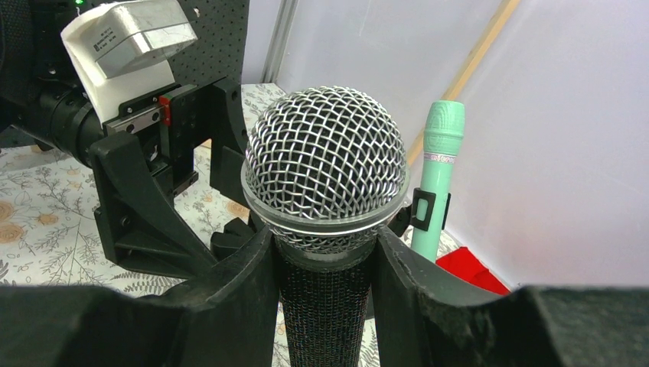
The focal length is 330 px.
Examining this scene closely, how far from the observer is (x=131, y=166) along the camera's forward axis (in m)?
0.178

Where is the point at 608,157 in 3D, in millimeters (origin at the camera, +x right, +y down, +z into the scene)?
(452, -49, 527)

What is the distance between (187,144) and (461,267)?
0.541 metres

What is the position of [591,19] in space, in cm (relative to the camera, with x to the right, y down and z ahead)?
(40.1, -25.5, 49.7)

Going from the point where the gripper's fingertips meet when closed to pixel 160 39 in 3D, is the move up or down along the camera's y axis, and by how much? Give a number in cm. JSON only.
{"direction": "up", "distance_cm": 9.3}

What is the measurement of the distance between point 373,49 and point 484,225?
453 millimetres

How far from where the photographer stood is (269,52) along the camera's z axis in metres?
0.933

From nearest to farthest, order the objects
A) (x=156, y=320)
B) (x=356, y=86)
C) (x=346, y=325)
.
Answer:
(x=156, y=320) → (x=346, y=325) → (x=356, y=86)

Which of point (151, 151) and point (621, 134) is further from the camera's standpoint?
point (621, 134)

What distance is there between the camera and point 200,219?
50.8cm

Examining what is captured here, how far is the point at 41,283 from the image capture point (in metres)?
0.379

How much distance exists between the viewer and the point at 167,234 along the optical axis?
0.197 m

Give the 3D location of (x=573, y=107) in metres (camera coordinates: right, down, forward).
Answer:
(0.405, -0.132, 0.539)

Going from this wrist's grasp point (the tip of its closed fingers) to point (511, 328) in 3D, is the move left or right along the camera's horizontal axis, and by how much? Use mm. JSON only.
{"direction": "right", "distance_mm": 20}

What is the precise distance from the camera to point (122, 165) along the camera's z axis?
17.2 cm

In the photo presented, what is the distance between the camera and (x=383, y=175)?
9.3 centimetres

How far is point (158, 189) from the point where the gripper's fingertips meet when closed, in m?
0.110

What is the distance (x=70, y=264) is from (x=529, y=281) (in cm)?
77.0

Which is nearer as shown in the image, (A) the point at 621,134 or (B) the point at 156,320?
(B) the point at 156,320

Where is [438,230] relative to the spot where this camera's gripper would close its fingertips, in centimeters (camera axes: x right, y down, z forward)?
(13.2, 3.3, 24.1)

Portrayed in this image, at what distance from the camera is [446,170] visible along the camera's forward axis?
0.380m

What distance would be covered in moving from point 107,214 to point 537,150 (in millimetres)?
649

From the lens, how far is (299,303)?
0.128 meters

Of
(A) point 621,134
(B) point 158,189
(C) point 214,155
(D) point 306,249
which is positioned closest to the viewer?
(D) point 306,249

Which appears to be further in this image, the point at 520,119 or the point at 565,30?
the point at 520,119

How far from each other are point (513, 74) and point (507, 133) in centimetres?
10.5

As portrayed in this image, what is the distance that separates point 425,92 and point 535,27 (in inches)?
8.50
